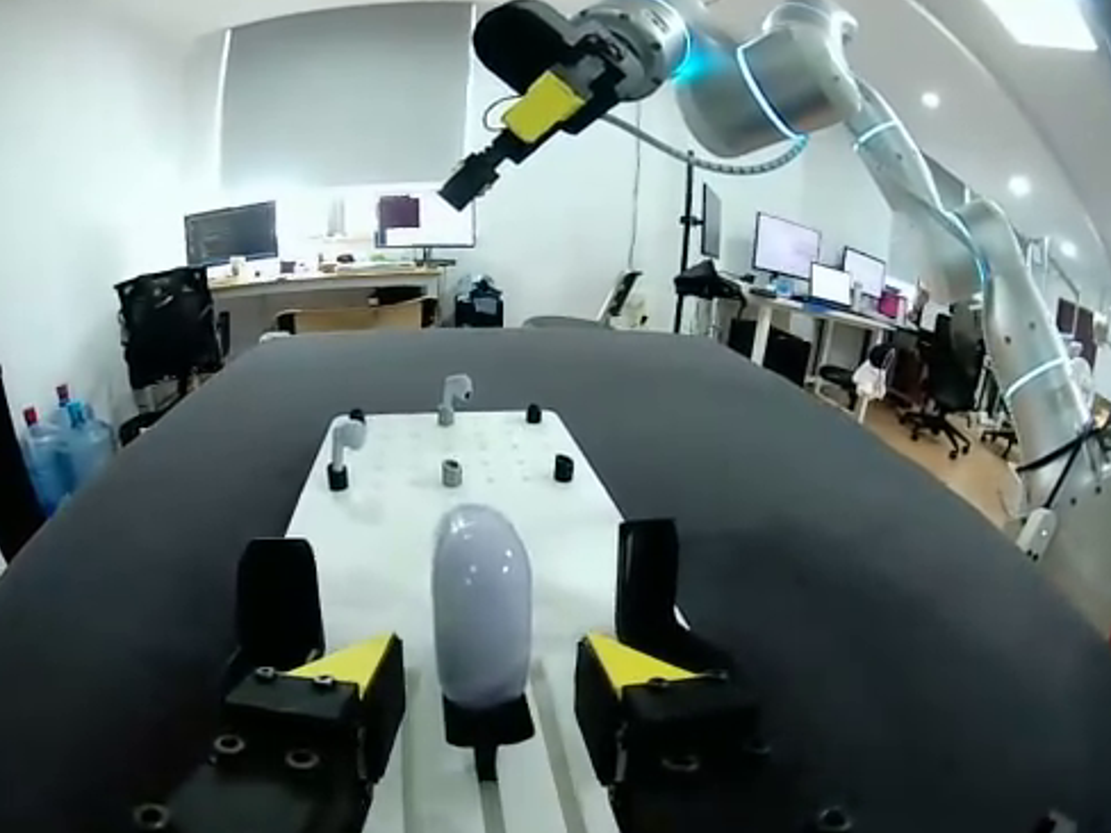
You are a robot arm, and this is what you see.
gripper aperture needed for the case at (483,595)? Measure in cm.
2.2 centimeters
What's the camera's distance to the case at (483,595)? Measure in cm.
10.0 centimeters
